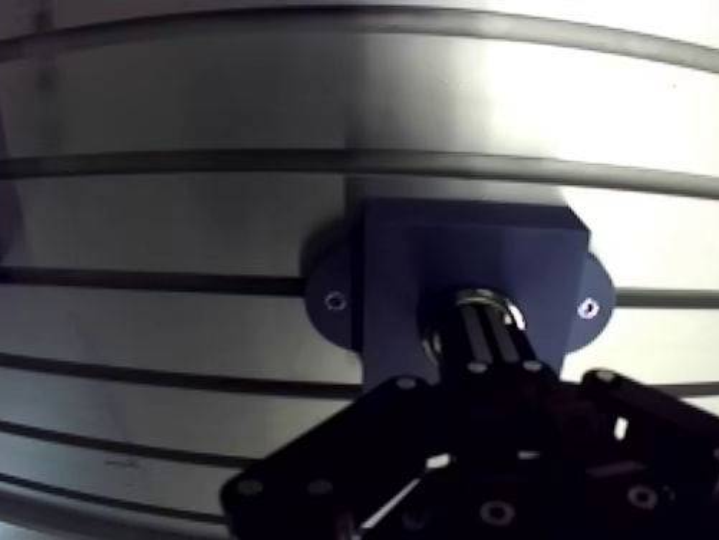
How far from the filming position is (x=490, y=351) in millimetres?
148

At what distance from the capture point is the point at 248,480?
0.317 ft

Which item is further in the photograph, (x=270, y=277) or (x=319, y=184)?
(x=270, y=277)

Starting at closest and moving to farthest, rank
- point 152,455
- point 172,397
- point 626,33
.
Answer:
1. point 626,33
2. point 172,397
3. point 152,455

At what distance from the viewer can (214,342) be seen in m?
0.225

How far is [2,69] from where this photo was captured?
176mm

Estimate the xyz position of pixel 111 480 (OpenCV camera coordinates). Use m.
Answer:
(-0.141, 0.118, 0.272)

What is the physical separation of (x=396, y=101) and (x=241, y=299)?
3.84 inches

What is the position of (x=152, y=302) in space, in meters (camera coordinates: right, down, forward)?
(-0.086, 0.013, 0.219)

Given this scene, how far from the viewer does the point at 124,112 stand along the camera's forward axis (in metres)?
0.184

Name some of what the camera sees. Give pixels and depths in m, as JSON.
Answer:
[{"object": "housing", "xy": [472, 252], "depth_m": 0.176}, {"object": "bearing", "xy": [491, 302], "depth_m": 0.175}]

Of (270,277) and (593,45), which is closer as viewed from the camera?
(593,45)

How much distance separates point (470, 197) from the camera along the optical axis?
192 mm

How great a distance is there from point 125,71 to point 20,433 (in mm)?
219

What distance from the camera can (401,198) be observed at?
0.190 metres

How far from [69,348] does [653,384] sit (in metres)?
0.273

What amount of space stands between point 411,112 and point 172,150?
0.283ft

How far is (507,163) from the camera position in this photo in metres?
0.190
